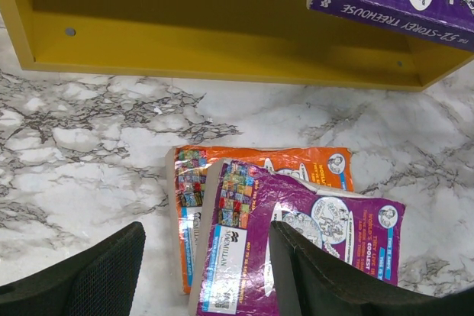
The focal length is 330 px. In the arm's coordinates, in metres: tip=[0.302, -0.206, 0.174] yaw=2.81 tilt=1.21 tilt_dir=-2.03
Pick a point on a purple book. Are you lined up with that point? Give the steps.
Purple book: at (350, 221)
Going straight down, the gripper lands at: (152, 261)
Offset right in the image ≈ 0.174 m
Offset up in the image ≈ 0.036 m
Image right, in the arm's axes = (cos(yaw), sin(yaw)) = (cos(2.81), sin(2.81)) = (-0.946, 0.326)
Image up, in the arm's axes = (-sin(yaw), cos(yaw)) = (-0.326, -0.946)
Move = offset right × image right + offset up × image up = 0.174 × (-0.946, 0.326) + 0.036 × (-0.326, -0.946) = (-0.176, 0.023) m
Target = tip + move = (0.302, -0.206) + (-0.176, 0.023) = (0.126, -0.183) m
Length of the move = √((-0.176)² + 0.023²) = 0.177 m
Lined up (within 0.02 m)? 0.177 ≥ 0.02, so no
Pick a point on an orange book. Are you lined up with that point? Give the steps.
Orange book: at (317, 164)
Going straight down, the gripper lands at: (152, 261)
Offset right in the image ≈ 0.162 m
Offset up in the image ≈ 0.102 m
Image right, in the arm's axes = (cos(yaw), sin(yaw)) = (cos(2.81), sin(2.81)) = (-0.946, 0.326)
Image up, in the arm's axes = (-sin(yaw), cos(yaw)) = (-0.326, -0.946)
Move = offset right × image right + offset up × image up = 0.162 × (-0.946, 0.326) + 0.102 × (-0.326, -0.946) = (-0.187, -0.044) m
Target = tip + move = (0.302, -0.206) + (-0.187, -0.044) = (0.115, -0.250) m
Length of the move = √((-0.187)² + (-0.044)²) = 0.192 m
Lined up (within 0.02 m)? 0.192 ≥ 0.02, so no
